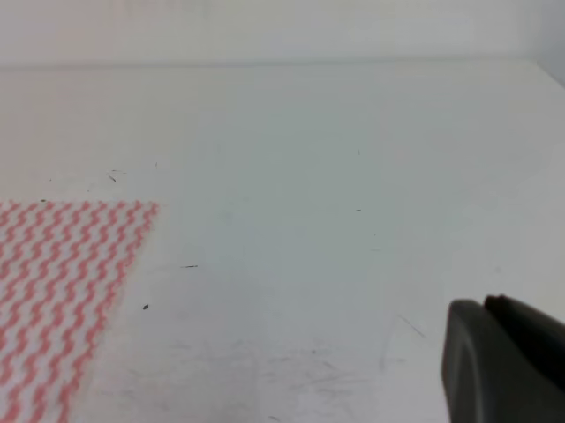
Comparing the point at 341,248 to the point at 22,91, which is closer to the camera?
the point at 341,248

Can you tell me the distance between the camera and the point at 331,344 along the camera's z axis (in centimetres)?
29.7

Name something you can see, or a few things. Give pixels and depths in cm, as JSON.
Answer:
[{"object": "towel", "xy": [62, 282], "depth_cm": 34.9}]

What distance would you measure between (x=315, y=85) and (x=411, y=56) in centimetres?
15.3

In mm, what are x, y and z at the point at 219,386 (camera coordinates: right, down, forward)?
(-27, 81, 275)

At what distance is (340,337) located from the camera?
11.84 inches

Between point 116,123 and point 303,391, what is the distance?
0.394 m

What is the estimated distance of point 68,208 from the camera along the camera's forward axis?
1.392 ft

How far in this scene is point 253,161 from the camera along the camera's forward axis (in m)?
0.486

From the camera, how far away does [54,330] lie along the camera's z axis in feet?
1.024

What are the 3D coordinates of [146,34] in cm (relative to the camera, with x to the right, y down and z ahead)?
(-16.3, -24.9, 69.8)

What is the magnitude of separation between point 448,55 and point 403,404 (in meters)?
0.559

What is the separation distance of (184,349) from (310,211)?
16.0cm

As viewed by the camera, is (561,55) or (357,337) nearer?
(357,337)

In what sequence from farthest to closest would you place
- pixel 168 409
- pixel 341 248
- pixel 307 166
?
pixel 307 166 → pixel 341 248 → pixel 168 409

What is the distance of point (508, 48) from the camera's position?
69.0 cm

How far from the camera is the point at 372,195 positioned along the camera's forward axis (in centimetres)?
42.9

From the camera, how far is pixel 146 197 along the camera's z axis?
440 mm
